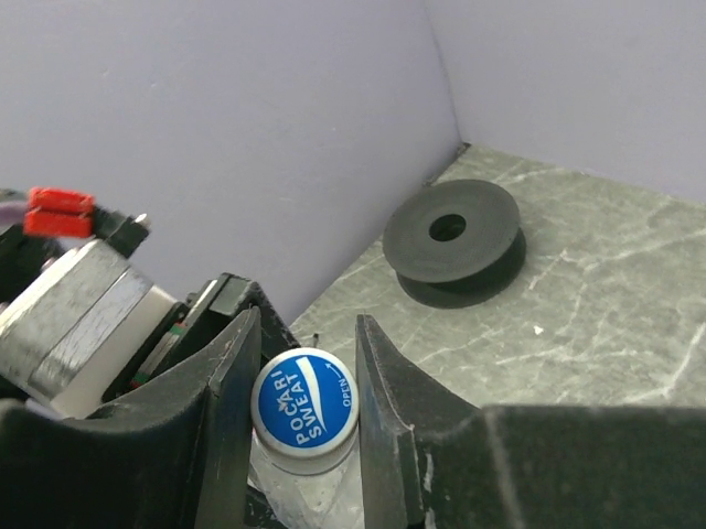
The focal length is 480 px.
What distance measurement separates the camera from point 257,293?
0.667ft

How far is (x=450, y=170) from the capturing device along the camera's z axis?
0.887m

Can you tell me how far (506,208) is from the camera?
2.232 ft

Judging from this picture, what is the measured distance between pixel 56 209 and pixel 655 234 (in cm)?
69.8

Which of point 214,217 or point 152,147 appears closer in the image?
point 152,147

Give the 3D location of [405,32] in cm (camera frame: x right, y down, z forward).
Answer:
(8.2, -36.7, 75.8)

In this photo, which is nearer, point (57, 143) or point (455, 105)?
point (57, 143)

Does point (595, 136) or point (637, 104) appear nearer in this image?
point (637, 104)

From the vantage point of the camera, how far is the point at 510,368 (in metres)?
0.603

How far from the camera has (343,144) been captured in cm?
76.3

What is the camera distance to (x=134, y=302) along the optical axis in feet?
0.475

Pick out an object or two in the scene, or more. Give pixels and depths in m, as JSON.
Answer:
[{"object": "cap", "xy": [306, 399], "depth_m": 0.121}]

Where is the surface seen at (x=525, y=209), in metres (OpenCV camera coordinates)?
(0.267, -0.085, 0.756)

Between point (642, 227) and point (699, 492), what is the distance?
2.385ft

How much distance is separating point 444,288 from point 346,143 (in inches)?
10.81

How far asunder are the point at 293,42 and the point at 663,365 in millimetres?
602

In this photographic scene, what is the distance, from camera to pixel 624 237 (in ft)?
2.158

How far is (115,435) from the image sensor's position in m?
0.049
